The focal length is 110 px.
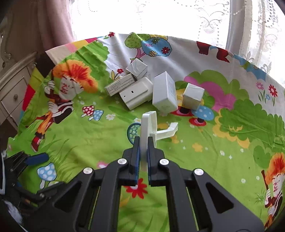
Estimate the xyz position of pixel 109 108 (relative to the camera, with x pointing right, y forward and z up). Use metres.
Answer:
(-0.079, 0.258, 0.017)

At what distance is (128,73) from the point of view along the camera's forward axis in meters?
0.27

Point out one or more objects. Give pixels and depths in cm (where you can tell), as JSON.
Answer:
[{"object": "wrapped cube", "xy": [137, 68], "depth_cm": 26.5}, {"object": "long printed box", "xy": [119, 85], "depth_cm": 25.8}, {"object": "tall box", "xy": [164, 92], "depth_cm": 22.0}, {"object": "pale drawer cabinet", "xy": [12, 91]}, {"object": "small cube", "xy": [193, 95], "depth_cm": 20.8}, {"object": "flat rounded case", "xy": [135, 93], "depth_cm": 25.4}]

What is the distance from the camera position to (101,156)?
175 mm

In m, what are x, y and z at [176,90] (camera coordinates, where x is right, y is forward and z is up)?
(0.085, 0.268, 0.062)

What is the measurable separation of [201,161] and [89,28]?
0.62 meters

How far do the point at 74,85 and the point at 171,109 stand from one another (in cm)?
23.6

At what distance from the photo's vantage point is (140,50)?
1.021 ft

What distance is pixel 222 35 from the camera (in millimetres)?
212

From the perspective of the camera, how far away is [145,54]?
0.996 feet

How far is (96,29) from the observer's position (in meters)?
0.37

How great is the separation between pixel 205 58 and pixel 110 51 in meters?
0.29

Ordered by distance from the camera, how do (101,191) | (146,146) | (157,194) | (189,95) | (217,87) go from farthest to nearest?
1. (217,87)
2. (189,95)
3. (157,194)
4. (146,146)
5. (101,191)

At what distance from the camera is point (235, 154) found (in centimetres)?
15.5

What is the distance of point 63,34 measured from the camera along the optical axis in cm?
28.0

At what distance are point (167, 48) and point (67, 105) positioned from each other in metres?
0.32

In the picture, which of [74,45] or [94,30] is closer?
[74,45]

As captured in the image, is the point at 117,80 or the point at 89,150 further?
the point at 117,80
